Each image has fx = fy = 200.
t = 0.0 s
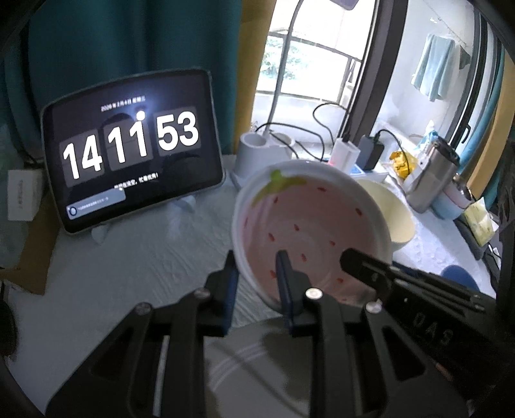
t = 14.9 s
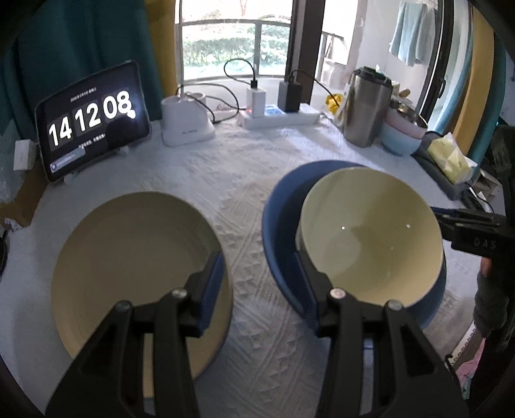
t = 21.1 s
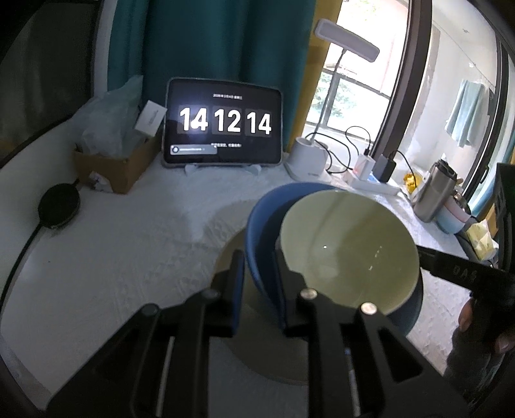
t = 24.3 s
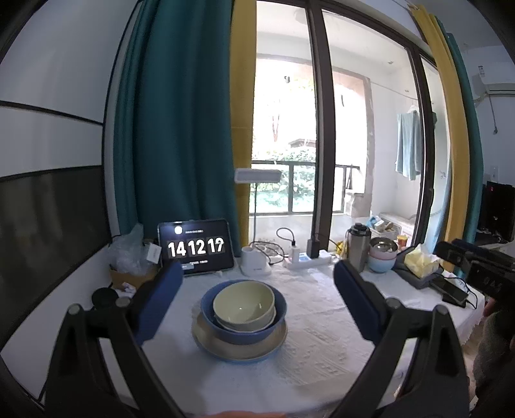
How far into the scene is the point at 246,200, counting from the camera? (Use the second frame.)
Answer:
About 24.9cm
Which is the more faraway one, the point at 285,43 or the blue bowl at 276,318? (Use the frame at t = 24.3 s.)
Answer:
The point at 285,43
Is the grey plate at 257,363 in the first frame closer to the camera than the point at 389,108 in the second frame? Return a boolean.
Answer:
True
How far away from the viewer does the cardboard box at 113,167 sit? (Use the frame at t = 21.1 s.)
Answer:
About 23.6cm
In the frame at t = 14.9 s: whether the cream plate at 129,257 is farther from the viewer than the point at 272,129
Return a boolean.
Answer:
False
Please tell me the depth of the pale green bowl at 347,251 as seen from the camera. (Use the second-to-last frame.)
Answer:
About 16.8cm
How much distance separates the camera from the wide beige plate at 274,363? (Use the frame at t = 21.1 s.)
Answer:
About 12.2cm
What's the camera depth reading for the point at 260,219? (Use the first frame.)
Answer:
About 15.4cm
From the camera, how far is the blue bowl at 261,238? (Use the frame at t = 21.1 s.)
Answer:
About 13.9cm
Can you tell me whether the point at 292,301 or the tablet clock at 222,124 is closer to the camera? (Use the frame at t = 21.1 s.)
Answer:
The point at 292,301
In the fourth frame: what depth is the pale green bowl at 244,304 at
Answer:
About 37.6cm
